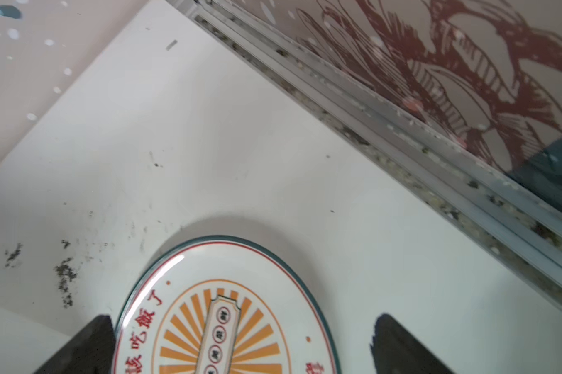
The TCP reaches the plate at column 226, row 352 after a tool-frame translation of 0.01 meters left, 0.12 meters down and 0.07 meters forward.
